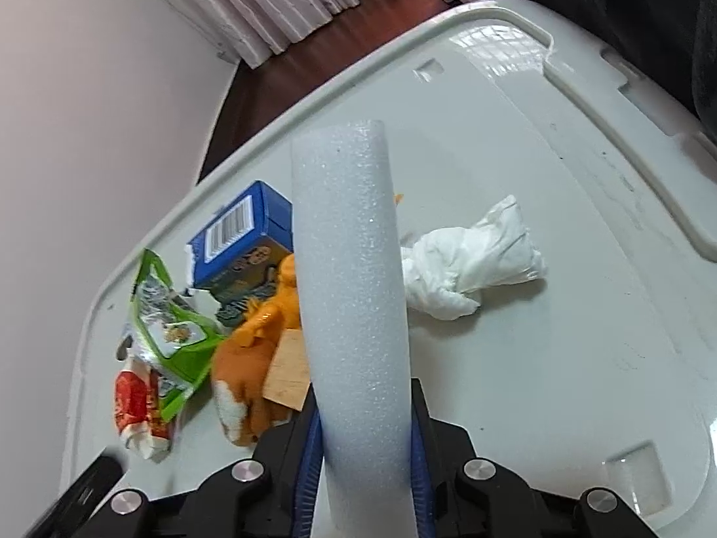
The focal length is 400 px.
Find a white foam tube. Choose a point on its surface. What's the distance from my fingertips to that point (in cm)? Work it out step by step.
Where the fingertips would meet: pixel (369, 409), depth ~ 12.9 cm
White foam tube: pixel (352, 302), depth ~ 9.5 cm
Forward = object depth - fingertip depth = 9.5 - 12.9 = -3.4 cm
Right of the fingertips ~ -0.4 cm
Down from the fingertips ~ -3.6 cm
Straight-line distance = sqrt(forward**2 + right**2 + down**2) = sqrt((-3.4)**2 + (-0.4)**2 + (-3.6)**2) = 5.0 cm
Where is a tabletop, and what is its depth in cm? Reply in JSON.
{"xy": [657, 302], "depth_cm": 12.5}
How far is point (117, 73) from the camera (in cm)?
99.4
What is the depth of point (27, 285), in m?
0.619
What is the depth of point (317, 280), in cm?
9.7
